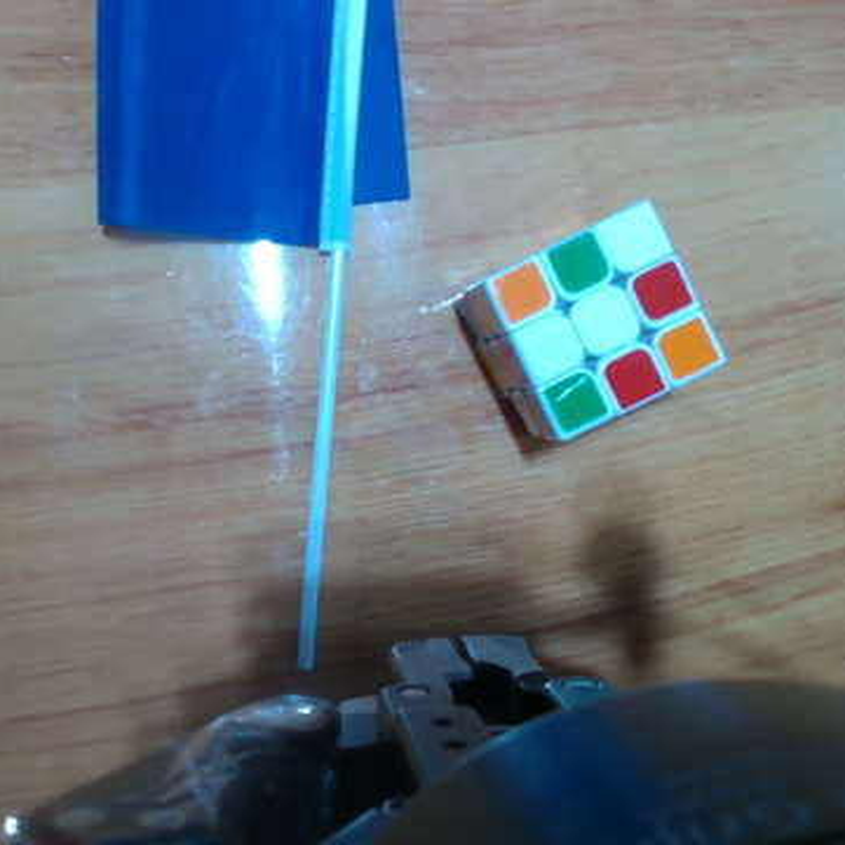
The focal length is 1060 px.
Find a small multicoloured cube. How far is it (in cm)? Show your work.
Position in the image: (585, 320)
Opposite edges: (491, 377), (689, 280)
Span in pixels = sqrt((689 - 491)^2 + (377 - 280)^2) = 220 px
Physical span ≈ 7.0 cm
Distance from the camera = focal length * physical span / span in pixels = 1060 * 7.0 / 220 = 33.7 cm
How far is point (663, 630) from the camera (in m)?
0.379
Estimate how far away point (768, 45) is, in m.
0.372
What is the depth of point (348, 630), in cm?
38.0
